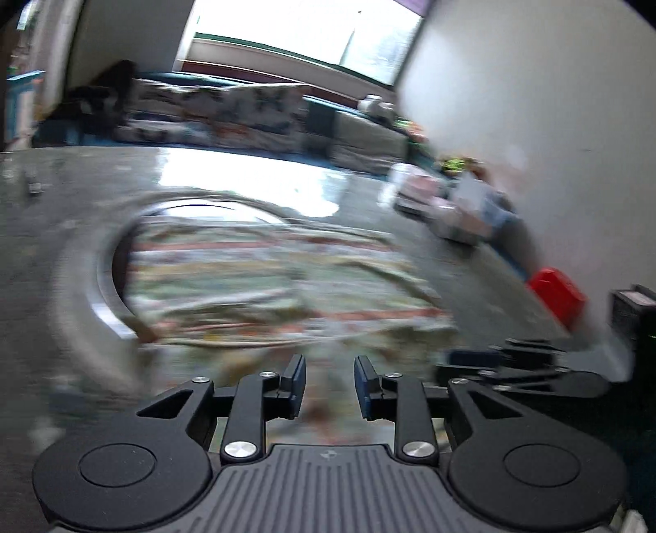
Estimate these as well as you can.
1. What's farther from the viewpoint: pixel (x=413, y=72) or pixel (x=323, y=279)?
pixel (x=413, y=72)
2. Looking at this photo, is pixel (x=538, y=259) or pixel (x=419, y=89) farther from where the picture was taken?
pixel (x=419, y=89)
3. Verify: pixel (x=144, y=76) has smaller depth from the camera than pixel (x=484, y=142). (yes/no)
yes
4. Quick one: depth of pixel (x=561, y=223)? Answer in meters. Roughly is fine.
approx. 1.4 m
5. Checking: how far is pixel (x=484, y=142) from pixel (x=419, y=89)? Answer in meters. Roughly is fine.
approx. 1.0 m
